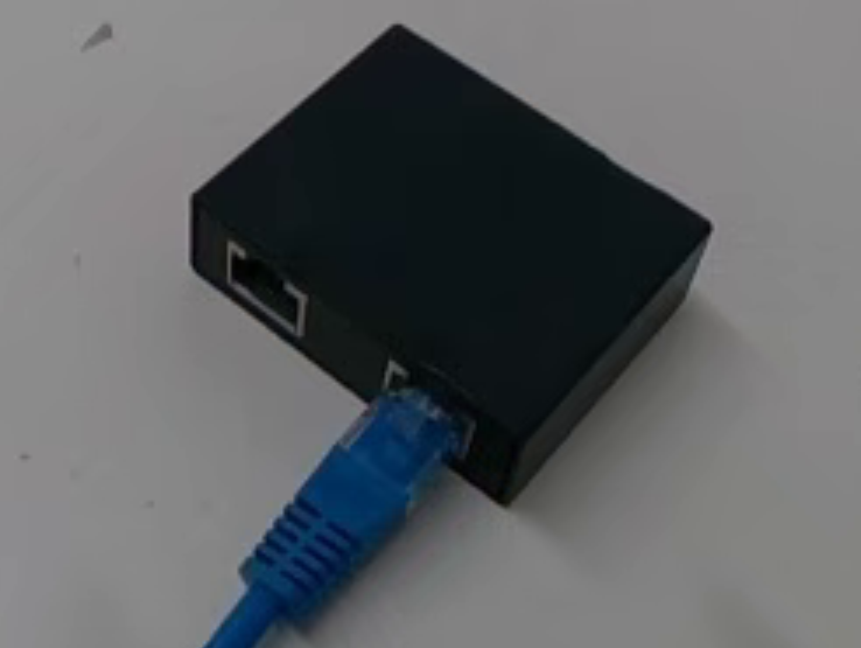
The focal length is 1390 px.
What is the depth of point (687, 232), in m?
0.182
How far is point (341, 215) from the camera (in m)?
0.185
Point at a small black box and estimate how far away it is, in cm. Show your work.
Position in the image: (414, 225)
Edge pixels: (283, 119), (619, 373)
Apparent size = sqrt((619 - 283)^2 + (373 - 119)^2) = 421 px
Actual size: about 5.7 cm
Distance from the camera = focal length * actual size / apparent size = 1390 * 5.7 / 421 = 18.8 cm
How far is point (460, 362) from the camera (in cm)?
17.2
